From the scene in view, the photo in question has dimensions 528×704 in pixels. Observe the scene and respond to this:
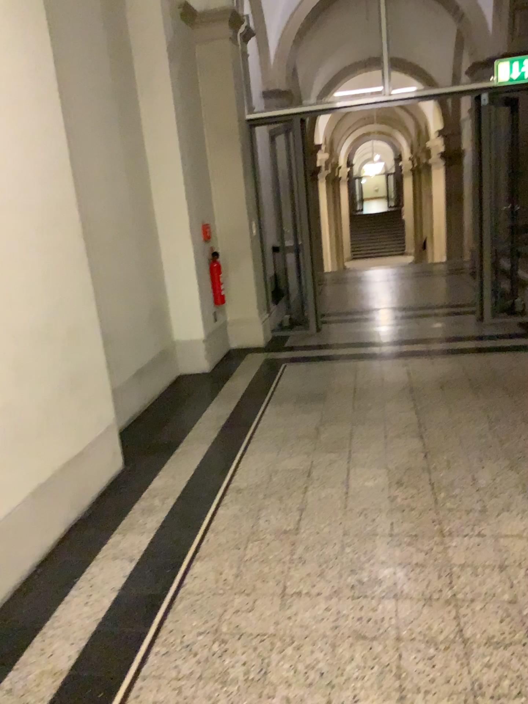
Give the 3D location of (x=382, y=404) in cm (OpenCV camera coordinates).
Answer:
(81, 41, 396)

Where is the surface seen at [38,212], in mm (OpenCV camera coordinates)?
(-1021, -603, 2662)

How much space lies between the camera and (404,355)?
16.3 ft

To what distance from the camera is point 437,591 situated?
2082 mm

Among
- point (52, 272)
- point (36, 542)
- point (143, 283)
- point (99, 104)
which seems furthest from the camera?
point (143, 283)

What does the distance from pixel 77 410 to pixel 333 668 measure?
175 cm

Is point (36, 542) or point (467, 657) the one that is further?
point (36, 542)

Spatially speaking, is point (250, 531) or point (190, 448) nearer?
point (250, 531)

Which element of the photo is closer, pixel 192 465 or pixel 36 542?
pixel 36 542

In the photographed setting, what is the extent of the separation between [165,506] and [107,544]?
37cm

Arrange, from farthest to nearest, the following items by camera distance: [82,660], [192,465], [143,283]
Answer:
[143,283], [192,465], [82,660]

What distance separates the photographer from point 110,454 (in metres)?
3.27

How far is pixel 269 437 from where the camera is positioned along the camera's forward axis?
361cm

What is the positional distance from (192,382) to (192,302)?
26.7 inches

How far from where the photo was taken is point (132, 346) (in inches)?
172

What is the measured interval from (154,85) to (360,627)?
4.21 meters

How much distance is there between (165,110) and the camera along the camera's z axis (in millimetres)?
4730

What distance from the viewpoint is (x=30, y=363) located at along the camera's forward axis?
8.35 feet

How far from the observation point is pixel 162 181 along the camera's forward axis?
478 centimetres

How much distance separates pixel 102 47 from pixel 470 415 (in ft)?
11.4

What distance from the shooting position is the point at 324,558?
234 centimetres

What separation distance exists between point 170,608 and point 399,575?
85cm

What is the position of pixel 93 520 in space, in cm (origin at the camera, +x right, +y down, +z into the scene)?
(-81, 84, 280)
